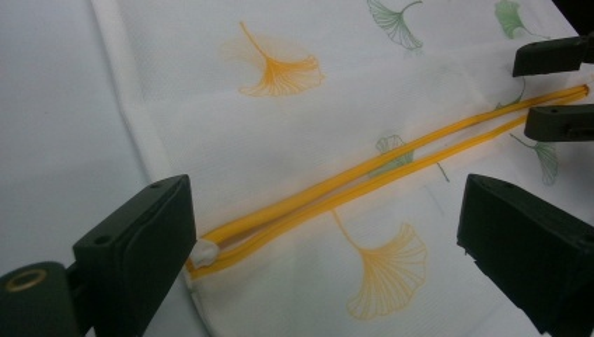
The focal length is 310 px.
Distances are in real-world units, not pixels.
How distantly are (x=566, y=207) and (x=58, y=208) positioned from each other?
0.320m

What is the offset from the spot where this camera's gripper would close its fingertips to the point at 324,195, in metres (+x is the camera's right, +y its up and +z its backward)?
(0.005, -0.007, -0.046)

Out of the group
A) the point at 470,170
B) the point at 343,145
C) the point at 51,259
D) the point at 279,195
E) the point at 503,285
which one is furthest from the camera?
the point at 470,170

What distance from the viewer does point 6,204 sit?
0.113 m

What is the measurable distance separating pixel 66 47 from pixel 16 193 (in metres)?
0.070

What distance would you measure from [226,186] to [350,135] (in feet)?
0.259

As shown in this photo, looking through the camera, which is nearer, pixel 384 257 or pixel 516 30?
pixel 384 257

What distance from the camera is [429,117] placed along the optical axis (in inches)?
8.17

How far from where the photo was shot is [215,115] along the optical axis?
0.153 meters

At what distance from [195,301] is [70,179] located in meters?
0.071

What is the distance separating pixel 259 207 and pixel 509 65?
259 millimetres

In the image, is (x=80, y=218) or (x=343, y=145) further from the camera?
(x=343, y=145)

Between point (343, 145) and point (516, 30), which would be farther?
point (516, 30)

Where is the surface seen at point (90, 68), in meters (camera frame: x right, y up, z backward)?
(-0.096, 0.047, -0.140)

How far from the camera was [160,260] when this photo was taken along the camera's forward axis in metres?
0.072

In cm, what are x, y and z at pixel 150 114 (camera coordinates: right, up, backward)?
(-6.9, 2.5, -14.2)

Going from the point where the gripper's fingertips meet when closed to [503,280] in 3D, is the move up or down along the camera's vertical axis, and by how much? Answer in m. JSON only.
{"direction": "down", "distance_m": 0.021}

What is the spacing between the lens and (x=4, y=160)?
11.7cm

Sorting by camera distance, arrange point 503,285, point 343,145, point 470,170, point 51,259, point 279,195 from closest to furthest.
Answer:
1. point 503,285
2. point 51,259
3. point 279,195
4. point 343,145
5. point 470,170

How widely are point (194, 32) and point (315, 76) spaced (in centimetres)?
7.2

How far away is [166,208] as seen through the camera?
7.6cm

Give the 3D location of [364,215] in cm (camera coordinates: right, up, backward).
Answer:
(3.7, -2.5, -16.5)

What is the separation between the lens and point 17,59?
0.131 meters

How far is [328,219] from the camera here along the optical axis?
15.6 centimetres

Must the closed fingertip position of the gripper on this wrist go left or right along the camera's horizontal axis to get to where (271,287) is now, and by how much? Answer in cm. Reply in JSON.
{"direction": "left", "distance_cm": 2.1}

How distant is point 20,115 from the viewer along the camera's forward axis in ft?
0.408

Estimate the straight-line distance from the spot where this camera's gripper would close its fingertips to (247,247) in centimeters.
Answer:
4.9
